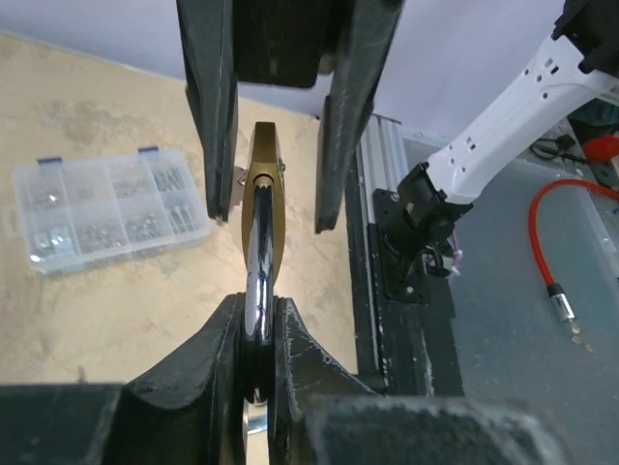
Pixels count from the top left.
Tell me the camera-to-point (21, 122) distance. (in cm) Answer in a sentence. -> Point (21, 122) sits about 54 cm away.
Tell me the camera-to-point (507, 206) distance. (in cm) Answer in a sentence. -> Point (507, 206) sits about 81 cm away.
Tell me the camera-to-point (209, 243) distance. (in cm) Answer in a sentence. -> Point (209, 243) sits about 54 cm away.
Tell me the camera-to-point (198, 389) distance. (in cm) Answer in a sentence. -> Point (198, 389) sits about 6 cm away.
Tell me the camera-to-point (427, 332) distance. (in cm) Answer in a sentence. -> Point (427, 332) sits about 58 cm away.
